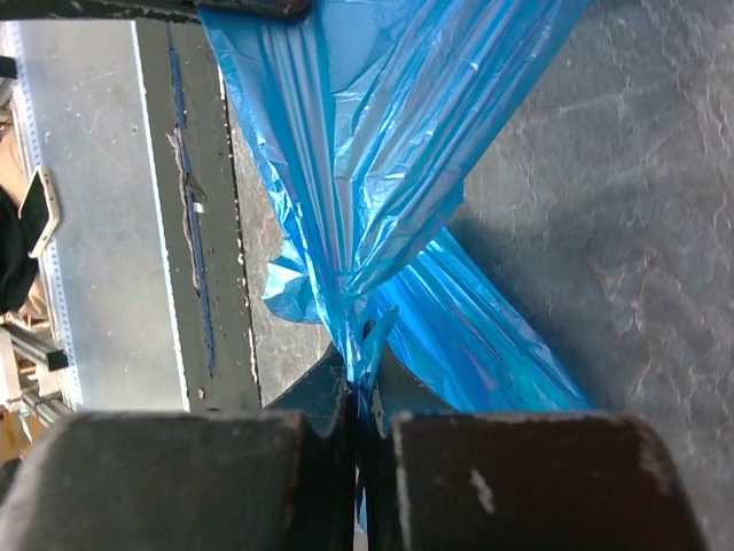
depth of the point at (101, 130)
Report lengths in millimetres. Roughly 463 millimetres.
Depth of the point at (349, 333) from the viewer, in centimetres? Roughly 9.9 centimetres.
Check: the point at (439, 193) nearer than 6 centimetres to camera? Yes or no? No.
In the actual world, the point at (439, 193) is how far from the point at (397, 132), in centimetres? Roughly 1.6 centimetres.
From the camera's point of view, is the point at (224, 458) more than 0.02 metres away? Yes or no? Yes.
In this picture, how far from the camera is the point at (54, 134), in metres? Roughly 0.565 metres.
